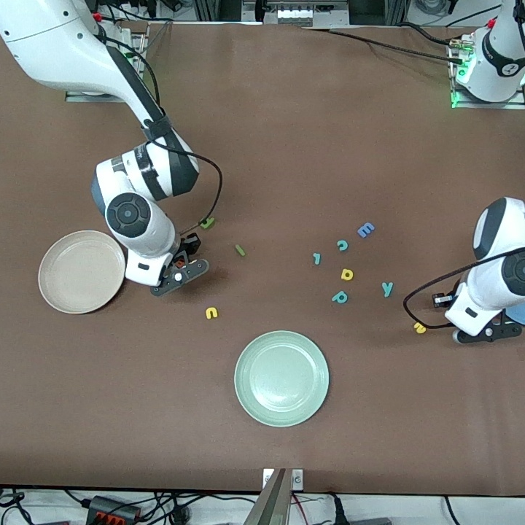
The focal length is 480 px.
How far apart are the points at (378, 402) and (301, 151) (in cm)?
63.6
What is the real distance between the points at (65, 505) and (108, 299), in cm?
42.4
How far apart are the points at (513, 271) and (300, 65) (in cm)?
86.7
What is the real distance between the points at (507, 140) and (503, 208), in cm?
56.8
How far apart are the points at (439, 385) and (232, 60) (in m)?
0.981
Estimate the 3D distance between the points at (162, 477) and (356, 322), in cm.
51.8
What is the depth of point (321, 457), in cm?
98.0
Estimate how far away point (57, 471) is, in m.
0.968
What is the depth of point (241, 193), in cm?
117.7
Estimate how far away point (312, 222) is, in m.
1.151
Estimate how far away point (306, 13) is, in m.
2.220
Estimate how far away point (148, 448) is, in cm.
98.5
